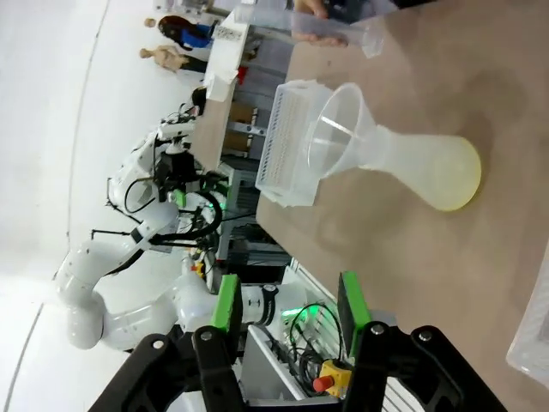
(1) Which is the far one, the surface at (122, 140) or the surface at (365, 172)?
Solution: the surface at (122, 140)
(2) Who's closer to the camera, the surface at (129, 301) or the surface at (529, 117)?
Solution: the surface at (529, 117)
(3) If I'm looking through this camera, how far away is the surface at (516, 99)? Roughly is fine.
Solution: 0.29 meters
